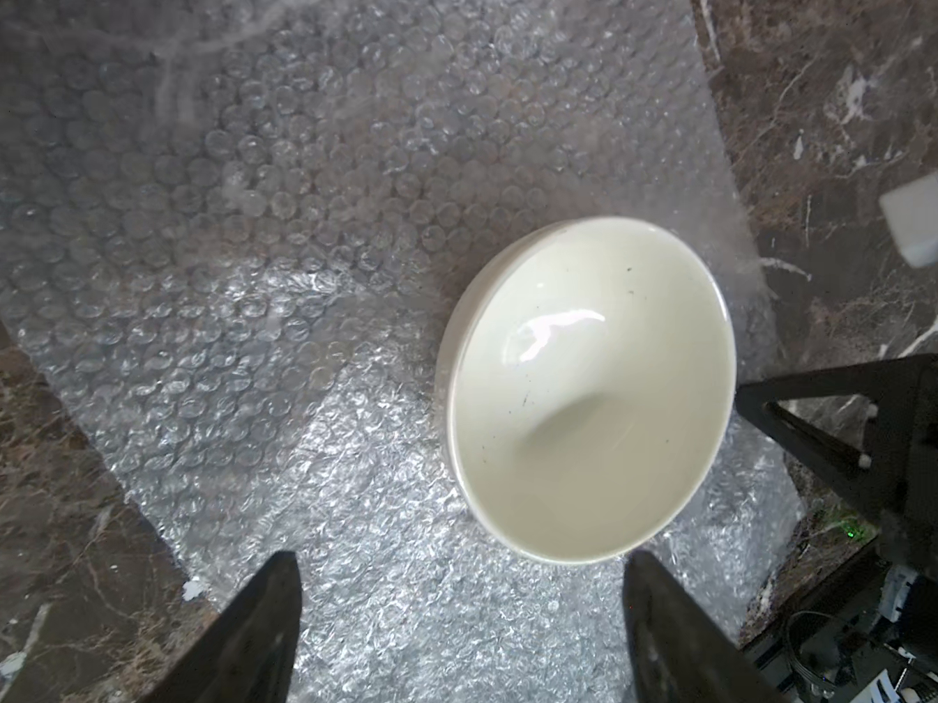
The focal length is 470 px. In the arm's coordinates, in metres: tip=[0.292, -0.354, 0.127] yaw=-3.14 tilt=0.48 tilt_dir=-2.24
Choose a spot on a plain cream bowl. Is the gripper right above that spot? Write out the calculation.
Plain cream bowl: pixel (585, 375)
Going straight down, the gripper lands at: (379, 412)
Offset right in the picture ≈ 0.089 m
Offset up in the picture ≈ 0.013 m
Picture right, in the arm's axes = (cos(yaw), sin(yaw)) = (cos(-3.14), sin(-3.14)) = (-1.000, -0.002)
Picture up, in the arm's axes = (-sin(yaw), cos(yaw)) = (0.002, -1.000)
Move = offset right · picture right + offset up · picture up = 0.089 · (-1.000, -0.002) + 0.013 · (0.002, -1.000) = (-0.089, -0.013) m
Goal = tip + move = (0.292, -0.354) + (-0.089, -0.013) = (0.203, -0.367) m
Distance to move = √((-0.089)² + (-0.013)²) = 0.090 m
Lined up (within 0.02 m)? 0.090 ≥ 0.02, so no
